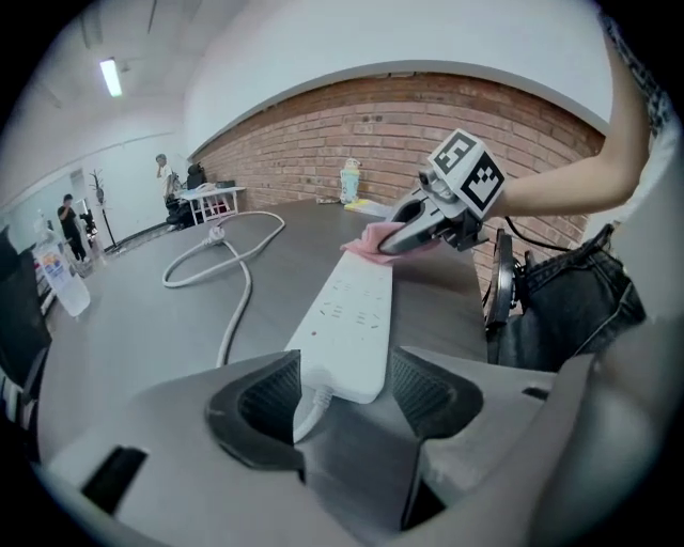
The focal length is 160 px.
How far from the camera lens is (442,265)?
0.332 metres

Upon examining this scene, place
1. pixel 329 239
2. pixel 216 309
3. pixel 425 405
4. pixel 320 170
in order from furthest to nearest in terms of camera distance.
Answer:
pixel 320 170 → pixel 329 239 → pixel 216 309 → pixel 425 405

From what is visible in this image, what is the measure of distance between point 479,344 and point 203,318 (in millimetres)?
360

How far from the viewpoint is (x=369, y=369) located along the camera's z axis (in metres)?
0.116

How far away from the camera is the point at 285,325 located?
0.179 metres

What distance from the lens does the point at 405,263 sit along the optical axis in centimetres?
32.7

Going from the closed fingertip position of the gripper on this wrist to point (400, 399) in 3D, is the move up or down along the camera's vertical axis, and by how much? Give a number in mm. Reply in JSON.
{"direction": "down", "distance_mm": 21}

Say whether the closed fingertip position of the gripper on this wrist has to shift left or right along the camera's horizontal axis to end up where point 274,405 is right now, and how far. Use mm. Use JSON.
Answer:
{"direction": "left", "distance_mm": 42}

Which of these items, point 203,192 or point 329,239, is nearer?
point 329,239

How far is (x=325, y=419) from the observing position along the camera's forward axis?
103 mm

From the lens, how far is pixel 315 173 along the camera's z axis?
97.8cm

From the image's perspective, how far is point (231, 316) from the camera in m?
0.177

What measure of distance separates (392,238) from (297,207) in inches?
22.77

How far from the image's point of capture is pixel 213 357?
0.130m

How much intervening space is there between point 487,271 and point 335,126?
1.141m

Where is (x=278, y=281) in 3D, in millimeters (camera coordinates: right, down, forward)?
(-101, 17, 245)

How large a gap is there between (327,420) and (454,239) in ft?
0.912

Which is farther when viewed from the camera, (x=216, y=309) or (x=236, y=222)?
(x=236, y=222)

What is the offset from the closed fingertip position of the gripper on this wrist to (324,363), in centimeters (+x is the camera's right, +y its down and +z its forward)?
(-2.2, 2.0, 0.7)

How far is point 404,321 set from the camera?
0.198m

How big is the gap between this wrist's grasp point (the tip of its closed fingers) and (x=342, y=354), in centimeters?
2.4

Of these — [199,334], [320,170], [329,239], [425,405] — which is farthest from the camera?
[320,170]

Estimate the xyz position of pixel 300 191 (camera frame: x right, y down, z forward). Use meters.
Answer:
(-0.307, -0.591, 1.114)

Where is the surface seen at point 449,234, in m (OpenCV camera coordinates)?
(0.165, -0.056, 0.219)

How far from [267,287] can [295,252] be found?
0.119 metres

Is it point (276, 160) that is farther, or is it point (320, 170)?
point (276, 160)

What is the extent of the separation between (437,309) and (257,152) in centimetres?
179.9
